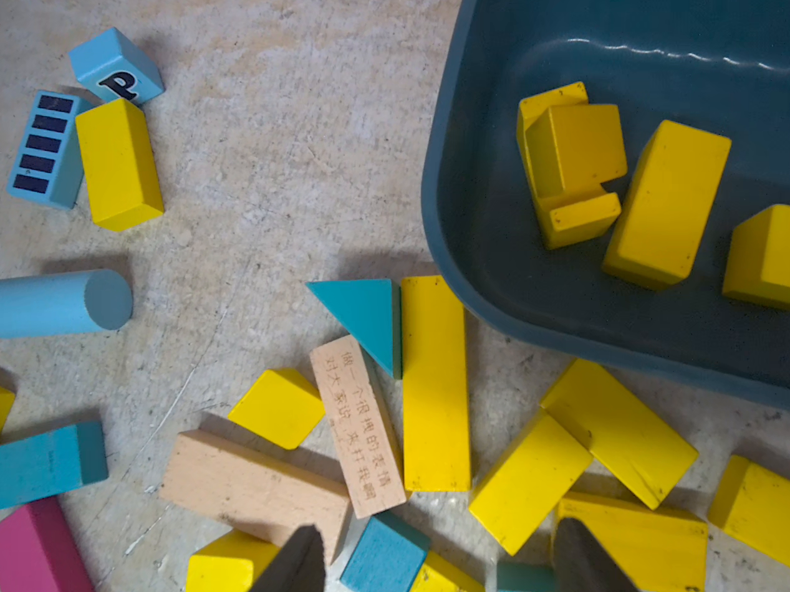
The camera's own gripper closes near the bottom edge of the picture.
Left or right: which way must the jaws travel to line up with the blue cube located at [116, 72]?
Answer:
Hmm, left.
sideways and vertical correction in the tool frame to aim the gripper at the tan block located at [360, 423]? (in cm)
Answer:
The alignment correction needed for the tan block located at [360, 423] in the gripper's frame is 3.4 cm left and 3.7 cm down.
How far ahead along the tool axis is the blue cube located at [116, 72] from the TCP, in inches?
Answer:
It's 7.3 in.
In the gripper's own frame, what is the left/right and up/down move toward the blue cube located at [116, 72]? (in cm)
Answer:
Move the gripper 16.8 cm left and 9.8 cm up.
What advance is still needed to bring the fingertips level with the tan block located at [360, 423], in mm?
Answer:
88 mm more.
